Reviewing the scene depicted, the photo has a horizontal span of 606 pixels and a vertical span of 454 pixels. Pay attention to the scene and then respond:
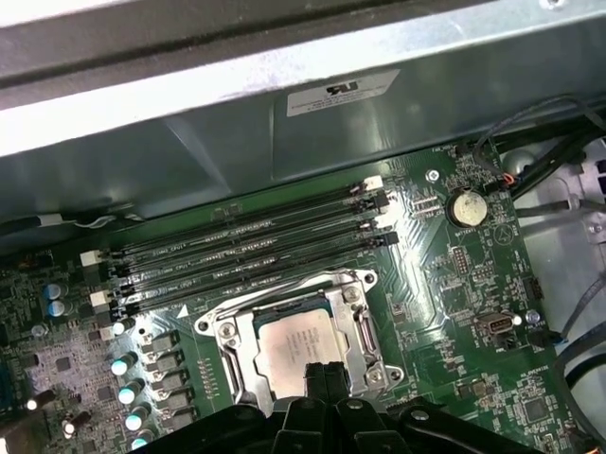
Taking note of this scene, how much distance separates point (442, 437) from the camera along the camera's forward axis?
95mm

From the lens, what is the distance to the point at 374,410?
0.104m

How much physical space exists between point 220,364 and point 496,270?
0.167 m

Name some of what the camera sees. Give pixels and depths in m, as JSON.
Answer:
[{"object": "case wall", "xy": [284, 57], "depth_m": 0.061}]

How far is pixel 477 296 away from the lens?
0.217 meters

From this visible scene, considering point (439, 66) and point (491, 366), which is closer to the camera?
point (439, 66)

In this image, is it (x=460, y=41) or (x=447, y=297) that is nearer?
(x=460, y=41)

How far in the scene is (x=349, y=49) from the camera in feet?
0.203

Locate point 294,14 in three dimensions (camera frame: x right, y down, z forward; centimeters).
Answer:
(-0.1, -3.5, 6.0)

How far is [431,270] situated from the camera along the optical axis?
0.216 meters

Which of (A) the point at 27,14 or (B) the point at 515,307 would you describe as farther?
(B) the point at 515,307

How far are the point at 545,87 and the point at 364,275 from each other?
0.403 ft

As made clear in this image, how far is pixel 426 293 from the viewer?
0.705ft

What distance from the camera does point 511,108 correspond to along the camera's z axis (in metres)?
0.183

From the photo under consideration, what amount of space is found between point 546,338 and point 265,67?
0.223 metres

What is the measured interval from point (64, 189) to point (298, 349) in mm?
132

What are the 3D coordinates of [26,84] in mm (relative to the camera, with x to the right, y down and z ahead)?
(-42, -23, 57)

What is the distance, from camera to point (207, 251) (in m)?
0.205
